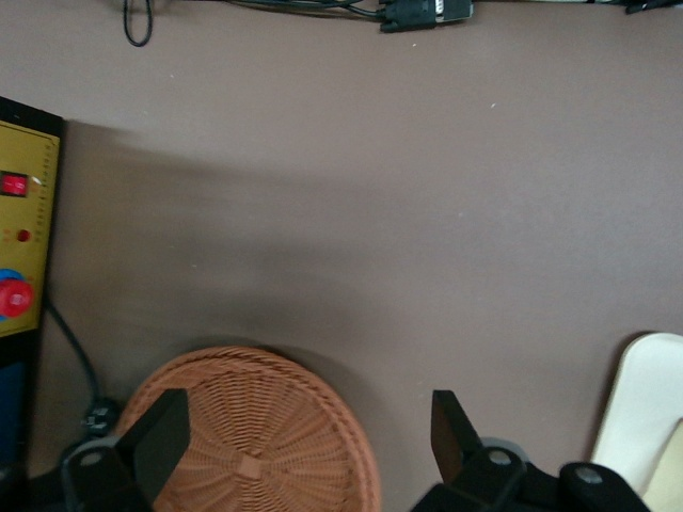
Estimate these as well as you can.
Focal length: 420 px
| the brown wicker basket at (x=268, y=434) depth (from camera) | 457 mm |
